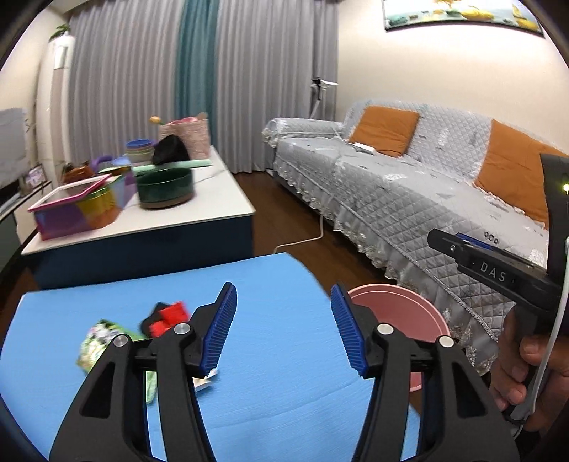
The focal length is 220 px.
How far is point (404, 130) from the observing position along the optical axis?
1166mm

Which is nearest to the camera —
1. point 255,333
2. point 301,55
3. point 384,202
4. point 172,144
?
point 255,333

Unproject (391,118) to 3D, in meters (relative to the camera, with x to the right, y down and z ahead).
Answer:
(0.730, -0.775, 1.233)

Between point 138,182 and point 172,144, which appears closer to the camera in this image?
point 138,182

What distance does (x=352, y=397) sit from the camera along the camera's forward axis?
0.649 ft

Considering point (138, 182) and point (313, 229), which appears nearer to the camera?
point (138, 182)

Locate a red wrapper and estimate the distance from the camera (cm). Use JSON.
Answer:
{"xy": [170, 314], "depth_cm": 22.6}

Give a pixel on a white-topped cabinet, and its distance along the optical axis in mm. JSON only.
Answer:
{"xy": [221, 198], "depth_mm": 457}

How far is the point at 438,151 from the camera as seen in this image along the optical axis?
3.329 ft

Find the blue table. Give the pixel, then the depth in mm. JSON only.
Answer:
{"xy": [277, 397], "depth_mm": 201}

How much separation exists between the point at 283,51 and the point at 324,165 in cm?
166.5

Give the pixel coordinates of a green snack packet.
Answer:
(101,341)

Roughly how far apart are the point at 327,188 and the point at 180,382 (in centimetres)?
108.5

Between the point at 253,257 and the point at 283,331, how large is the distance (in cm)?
19.3

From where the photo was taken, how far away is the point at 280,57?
5.646ft

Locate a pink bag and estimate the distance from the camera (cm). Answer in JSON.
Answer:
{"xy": [187, 137], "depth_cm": 75.0}

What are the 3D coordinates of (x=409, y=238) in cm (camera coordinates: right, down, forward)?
(41.3, 2.2, 64.3)

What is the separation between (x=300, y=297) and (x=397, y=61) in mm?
1905

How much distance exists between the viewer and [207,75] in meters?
1.558

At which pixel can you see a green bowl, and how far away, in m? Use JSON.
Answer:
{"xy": [165, 187], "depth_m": 0.385}

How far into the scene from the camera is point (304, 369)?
237mm

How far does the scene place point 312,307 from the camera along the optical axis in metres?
0.332

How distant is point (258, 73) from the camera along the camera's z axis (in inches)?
68.47
